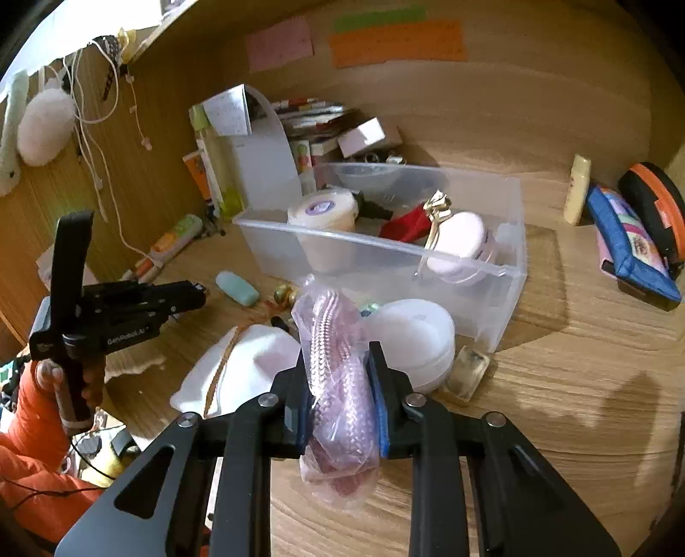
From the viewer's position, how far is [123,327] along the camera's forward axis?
14.1 centimetres

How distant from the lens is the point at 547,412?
12.3cm

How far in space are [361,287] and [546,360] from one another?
16.5 cm

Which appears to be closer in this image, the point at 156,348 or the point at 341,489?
the point at 341,489

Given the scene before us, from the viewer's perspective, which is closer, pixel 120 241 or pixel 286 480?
pixel 286 480

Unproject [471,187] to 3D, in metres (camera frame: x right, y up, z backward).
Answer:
(0.143, 0.105, -0.245)

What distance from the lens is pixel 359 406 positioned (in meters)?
0.08

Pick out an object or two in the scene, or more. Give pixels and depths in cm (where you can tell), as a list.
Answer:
- white round lid (415, 339): 15.6 cm
- pale round jar (465, 244): 18.1 cm
- clear plastic bin (510, 274)
- white tub (323, 210): 23.9 cm
- gold bow (437, 210): 22.8 cm

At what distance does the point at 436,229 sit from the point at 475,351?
11.2 cm

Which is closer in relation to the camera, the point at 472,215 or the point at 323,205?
the point at 472,215

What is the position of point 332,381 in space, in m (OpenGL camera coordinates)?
(-0.002, -0.035, -0.091)

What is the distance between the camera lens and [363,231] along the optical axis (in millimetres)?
319

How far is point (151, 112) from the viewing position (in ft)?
0.98

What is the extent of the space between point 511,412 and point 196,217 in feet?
1.65

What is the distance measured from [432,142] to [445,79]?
0.10m

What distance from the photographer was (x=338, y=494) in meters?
0.08

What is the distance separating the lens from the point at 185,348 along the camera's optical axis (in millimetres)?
229

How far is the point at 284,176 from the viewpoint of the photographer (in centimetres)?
36.9
